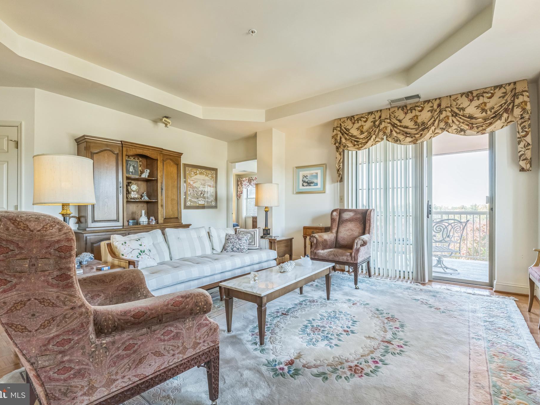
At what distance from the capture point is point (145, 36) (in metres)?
2.61

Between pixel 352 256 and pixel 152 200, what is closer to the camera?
pixel 352 256

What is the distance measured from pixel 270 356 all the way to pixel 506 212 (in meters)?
3.41

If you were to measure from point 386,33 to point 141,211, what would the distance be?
4.09 metres

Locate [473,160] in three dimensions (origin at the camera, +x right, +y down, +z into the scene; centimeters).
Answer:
(345, -71, 454)

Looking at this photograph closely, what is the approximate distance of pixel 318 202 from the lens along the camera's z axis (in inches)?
192

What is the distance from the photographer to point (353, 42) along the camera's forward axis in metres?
2.75

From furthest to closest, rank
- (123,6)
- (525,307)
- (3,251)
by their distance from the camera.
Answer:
(525,307) → (123,6) → (3,251)

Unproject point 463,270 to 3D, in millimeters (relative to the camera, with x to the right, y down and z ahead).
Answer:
(3352, 1184, 4636)

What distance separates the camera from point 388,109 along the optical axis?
396 centimetres

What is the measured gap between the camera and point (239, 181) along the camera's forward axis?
909cm

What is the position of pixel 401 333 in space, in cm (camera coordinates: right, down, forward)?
(111, 110, 224)

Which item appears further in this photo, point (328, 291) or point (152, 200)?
point (152, 200)

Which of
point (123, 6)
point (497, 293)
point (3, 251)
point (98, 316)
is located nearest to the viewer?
point (3, 251)

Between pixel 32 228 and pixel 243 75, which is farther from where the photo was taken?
pixel 243 75

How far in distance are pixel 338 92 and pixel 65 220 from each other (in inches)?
141

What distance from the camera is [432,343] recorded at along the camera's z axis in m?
2.06

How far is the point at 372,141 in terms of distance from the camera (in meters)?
4.12

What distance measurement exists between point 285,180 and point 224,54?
2.75 m

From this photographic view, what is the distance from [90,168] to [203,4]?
1.63 m

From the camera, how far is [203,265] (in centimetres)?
294

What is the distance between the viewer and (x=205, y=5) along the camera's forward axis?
87.8 inches

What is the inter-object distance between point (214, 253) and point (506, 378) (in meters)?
3.01
